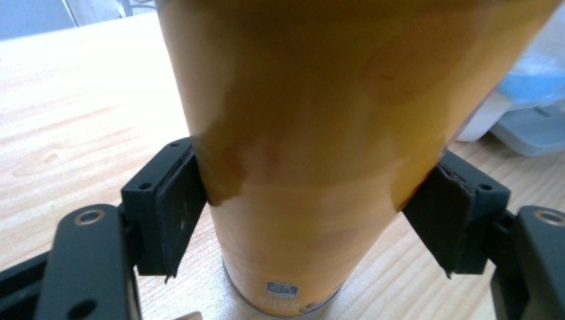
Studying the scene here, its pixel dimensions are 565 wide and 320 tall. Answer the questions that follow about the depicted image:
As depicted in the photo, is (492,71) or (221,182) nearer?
(492,71)

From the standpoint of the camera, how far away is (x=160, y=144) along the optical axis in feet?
0.75

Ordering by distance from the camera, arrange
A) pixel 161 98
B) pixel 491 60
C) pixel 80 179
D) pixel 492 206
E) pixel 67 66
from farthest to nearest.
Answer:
1. pixel 67 66
2. pixel 161 98
3. pixel 80 179
4. pixel 492 206
5. pixel 491 60

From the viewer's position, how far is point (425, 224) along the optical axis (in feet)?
0.30

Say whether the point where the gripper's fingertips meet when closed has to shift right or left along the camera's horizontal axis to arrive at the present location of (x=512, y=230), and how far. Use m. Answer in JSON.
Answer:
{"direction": "right", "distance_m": 0.044}

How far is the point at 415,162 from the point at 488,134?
25.9 centimetres

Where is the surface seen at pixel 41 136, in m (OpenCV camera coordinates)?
(-0.190, -0.019, 0.226)

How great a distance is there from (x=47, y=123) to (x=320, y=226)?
0.26 metres

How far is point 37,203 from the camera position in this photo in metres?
0.19

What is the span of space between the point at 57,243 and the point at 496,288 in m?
0.10

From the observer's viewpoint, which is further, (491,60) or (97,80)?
(97,80)

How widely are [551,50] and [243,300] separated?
233 millimetres

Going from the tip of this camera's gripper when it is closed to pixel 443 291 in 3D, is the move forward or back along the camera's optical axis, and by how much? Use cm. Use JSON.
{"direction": "forward", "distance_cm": 6.0}

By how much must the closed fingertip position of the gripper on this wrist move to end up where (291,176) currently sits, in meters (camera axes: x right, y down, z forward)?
(-0.008, 0.002, -0.051)

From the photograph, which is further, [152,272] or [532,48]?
[532,48]

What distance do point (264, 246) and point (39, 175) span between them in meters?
0.21

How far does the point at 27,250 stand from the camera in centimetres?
17.0

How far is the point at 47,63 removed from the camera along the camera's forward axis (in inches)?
11.34

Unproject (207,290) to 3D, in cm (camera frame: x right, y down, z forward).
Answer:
(-4.3, 7.4, 16.3)

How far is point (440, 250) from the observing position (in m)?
0.09

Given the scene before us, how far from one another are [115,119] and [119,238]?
8.55 inches

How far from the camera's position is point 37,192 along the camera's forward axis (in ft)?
0.64

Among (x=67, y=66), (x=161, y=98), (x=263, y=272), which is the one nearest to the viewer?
(x=263, y=272)

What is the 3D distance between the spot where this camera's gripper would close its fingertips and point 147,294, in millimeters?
122

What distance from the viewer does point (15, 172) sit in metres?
0.20

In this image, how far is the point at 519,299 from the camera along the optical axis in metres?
0.06

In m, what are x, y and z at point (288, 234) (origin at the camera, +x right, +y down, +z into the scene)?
(0.002, 0.019, 0.076)
